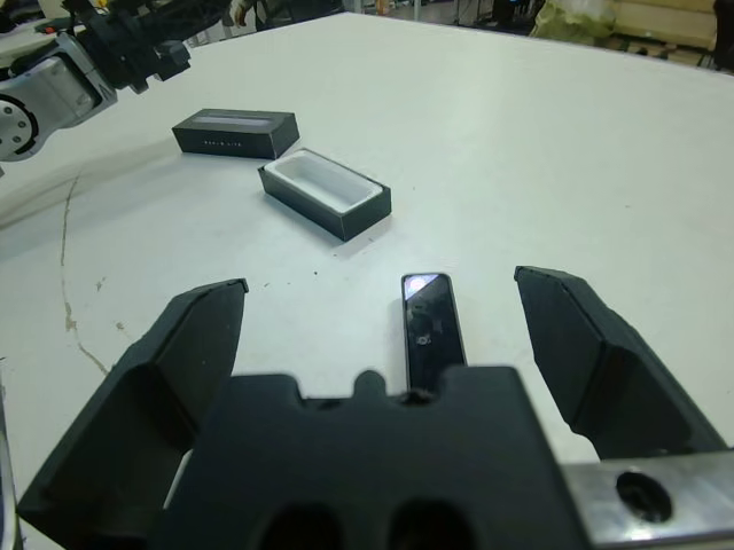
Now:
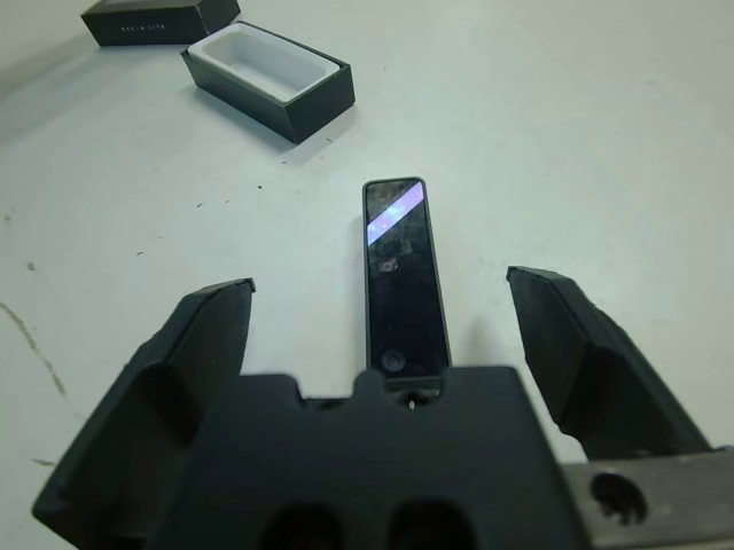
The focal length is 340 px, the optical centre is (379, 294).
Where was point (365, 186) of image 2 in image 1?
[403, 277]
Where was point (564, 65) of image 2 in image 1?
[557, 194]
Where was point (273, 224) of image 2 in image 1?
[325, 302]
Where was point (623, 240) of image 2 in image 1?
hidden
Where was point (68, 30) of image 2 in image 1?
[158, 134]
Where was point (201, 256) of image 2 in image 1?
[265, 325]
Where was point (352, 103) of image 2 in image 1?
[389, 213]
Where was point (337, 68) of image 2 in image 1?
[381, 190]
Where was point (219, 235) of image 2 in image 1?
[281, 309]
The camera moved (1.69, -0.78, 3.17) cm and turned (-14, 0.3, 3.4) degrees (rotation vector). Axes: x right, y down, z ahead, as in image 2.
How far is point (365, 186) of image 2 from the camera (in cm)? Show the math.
Same point in image 1: (403, 277)
Lens distortion: small
Corrected for the turn = (403, 277) rotated by (14, -0.3, -3.4) degrees = (399, 190)
Disparity in x = 399 - 365 = 34 px
Pixels from centre = 399 - 379 = 20 px
Depth = (focal length * move right - pixels from centre * move ahead) / disparity = (340 * 1.69 - 20 * 3.17) / 34 = (574.6 - 63.4) / 34 = 511.2 / 34 = 15.0 cm
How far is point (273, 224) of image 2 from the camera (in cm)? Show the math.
Same point in image 1: (325, 302)
Lens distortion: small
Corrected for the turn = (325, 302) rotated by (14, -0.3, -3.4) degrees = (320, 221)
Disparity in x = 320 - 273 = 47 px
Pixels from centre = 320 - 379 = -59 px
Depth = (focal length * move right - pixels from centre * move ahead) / disparity = (340 * 1.69 - (-59) * 3.17) / 47 = (574.6 - (-187.03)) / 47 = 761.63 / 47 = 16.2 cm
